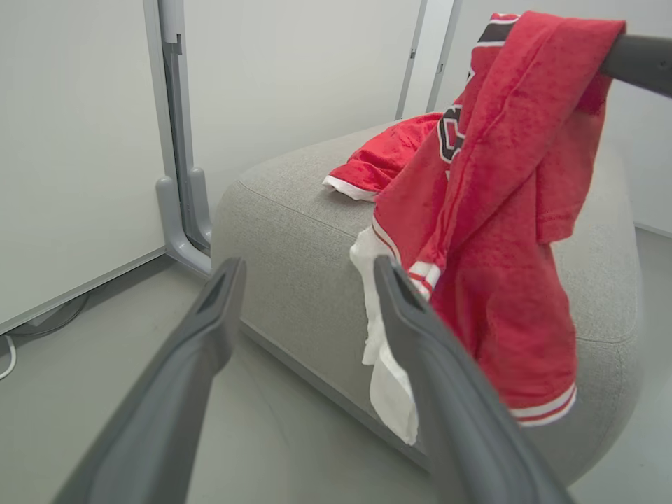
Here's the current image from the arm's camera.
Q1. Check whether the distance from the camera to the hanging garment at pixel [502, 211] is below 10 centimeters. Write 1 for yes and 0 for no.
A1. 0

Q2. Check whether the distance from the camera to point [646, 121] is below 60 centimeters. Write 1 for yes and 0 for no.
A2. 0

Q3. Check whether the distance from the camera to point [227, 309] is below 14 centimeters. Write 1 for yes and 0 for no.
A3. 1

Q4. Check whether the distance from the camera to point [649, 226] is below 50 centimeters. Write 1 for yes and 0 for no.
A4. 0

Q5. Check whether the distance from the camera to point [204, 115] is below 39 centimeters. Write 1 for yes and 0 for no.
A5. 0

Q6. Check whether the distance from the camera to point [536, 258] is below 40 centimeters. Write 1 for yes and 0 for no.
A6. 1

